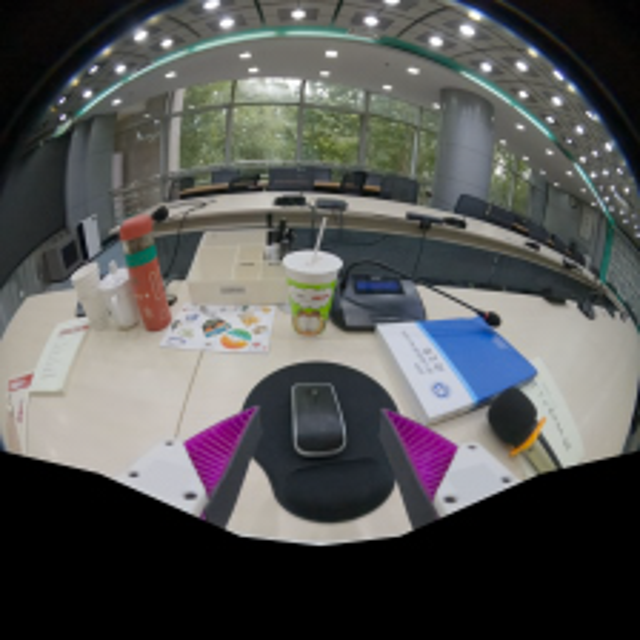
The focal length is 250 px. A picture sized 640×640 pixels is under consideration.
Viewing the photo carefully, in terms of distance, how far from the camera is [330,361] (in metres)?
0.400

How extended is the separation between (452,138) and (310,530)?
4499 millimetres

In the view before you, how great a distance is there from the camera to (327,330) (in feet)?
1.528

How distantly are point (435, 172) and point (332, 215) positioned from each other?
3.267 m

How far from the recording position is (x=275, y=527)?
18.4 centimetres

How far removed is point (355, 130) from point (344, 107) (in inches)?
24.03

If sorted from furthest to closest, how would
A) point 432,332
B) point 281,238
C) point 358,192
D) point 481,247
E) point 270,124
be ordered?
point 270,124 → point 358,192 → point 481,247 → point 281,238 → point 432,332

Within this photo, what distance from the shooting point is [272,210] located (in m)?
1.404

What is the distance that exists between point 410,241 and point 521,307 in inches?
55.54

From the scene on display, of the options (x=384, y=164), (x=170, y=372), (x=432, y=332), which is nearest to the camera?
(x=170, y=372)

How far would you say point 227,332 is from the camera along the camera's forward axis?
43.6 cm

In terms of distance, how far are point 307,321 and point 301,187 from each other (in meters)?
2.265

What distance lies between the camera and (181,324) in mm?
443

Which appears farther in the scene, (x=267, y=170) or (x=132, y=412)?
(x=267, y=170)

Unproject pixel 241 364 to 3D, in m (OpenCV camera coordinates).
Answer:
(-0.124, 0.071, 0.377)

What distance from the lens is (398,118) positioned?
393.2 cm

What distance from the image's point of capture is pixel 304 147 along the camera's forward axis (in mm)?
4218

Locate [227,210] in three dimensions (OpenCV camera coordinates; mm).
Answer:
(-584, -684, 1387)

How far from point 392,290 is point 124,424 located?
55.2cm

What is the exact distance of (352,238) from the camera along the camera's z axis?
181.3cm

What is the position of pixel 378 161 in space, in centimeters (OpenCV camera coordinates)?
(127.1, -344.5, 457.2)

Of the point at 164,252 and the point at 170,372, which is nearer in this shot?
the point at 170,372

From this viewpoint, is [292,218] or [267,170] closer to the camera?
[292,218]
